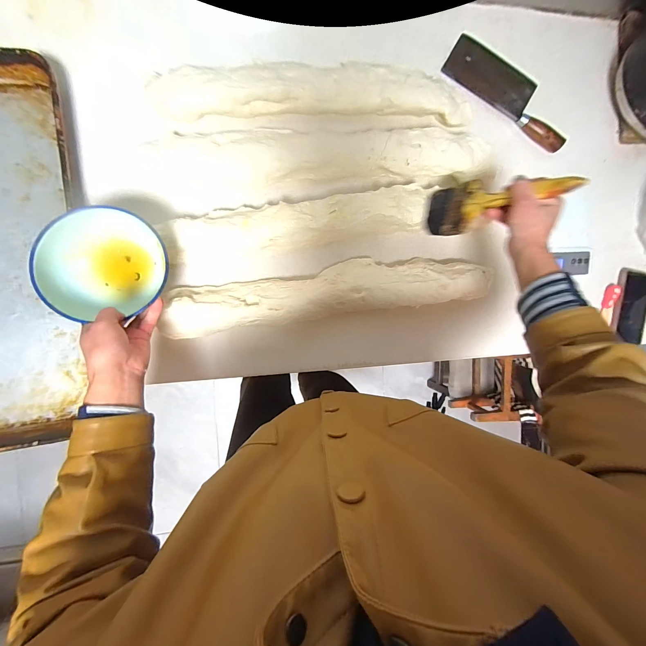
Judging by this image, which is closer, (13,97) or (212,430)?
(13,97)

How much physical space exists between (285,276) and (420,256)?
0.916ft

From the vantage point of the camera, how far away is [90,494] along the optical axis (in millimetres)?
279

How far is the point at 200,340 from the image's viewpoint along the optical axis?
0.506 meters

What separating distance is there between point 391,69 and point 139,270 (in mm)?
568

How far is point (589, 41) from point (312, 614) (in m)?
1.091

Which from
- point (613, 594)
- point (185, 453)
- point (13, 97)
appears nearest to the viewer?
point (613, 594)

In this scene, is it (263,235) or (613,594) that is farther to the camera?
(263,235)

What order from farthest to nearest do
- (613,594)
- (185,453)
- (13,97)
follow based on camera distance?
1. (185,453)
2. (13,97)
3. (613,594)

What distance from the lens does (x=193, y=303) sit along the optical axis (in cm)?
47.5

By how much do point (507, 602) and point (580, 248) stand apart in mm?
729

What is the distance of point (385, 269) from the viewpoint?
538 mm

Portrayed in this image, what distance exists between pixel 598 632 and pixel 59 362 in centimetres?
69.0

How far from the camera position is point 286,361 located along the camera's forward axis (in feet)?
1.821

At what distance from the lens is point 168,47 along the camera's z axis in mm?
526

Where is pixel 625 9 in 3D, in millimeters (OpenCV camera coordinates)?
(651, -674, 617)

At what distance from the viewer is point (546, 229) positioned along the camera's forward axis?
39.8cm

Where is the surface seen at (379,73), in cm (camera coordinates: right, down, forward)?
(10.3, -45.2, 52.0)

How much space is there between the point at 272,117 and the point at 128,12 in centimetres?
29.9

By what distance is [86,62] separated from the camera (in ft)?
1.595

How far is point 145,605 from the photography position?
176 millimetres

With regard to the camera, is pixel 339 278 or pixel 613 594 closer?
pixel 613 594

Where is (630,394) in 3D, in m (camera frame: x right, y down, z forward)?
(0.286, 0.066, 0.267)
